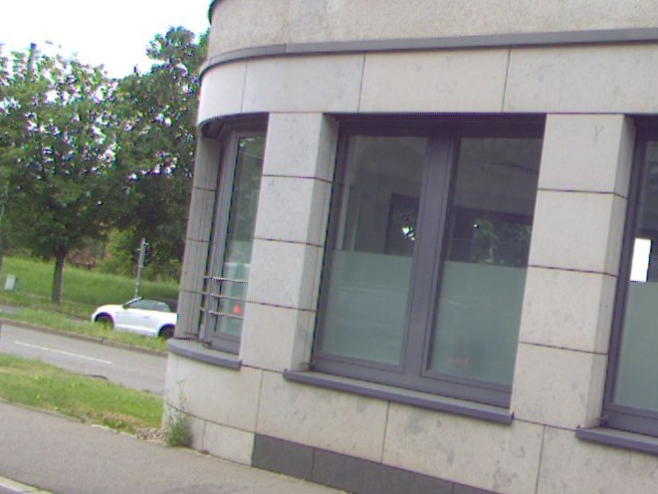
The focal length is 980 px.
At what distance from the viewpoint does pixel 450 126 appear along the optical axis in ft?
24.1

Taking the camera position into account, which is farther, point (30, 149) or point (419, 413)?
point (30, 149)

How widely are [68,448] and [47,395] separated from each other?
375cm

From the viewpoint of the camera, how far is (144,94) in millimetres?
47257

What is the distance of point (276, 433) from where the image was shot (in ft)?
26.2

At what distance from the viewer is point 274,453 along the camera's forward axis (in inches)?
313

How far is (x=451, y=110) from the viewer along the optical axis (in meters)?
7.17

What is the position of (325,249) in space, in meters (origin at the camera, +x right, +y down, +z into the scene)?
(-0.01, 0.02, 8.14)

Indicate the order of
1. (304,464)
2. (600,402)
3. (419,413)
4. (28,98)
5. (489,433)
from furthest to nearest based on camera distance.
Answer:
(28,98) → (304,464) → (419,413) → (489,433) → (600,402)

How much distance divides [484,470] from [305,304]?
7.02 feet

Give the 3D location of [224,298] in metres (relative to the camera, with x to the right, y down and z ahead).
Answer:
(-0.89, 0.45, 9.29)

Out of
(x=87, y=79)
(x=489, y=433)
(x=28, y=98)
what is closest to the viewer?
(x=489, y=433)

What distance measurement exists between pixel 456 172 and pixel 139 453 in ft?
11.2

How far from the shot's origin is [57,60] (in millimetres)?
44617

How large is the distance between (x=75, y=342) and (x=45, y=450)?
913 inches

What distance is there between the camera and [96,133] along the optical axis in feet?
156

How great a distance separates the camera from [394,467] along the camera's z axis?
23.3 feet

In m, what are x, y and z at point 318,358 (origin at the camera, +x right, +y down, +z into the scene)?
(-0.07, 0.85, 8.05)

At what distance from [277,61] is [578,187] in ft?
10.3

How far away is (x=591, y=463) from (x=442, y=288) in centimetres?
186

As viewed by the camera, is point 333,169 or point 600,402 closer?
point 600,402

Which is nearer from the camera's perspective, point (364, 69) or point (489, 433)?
point (489, 433)

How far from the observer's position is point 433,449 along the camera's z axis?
6.90 meters
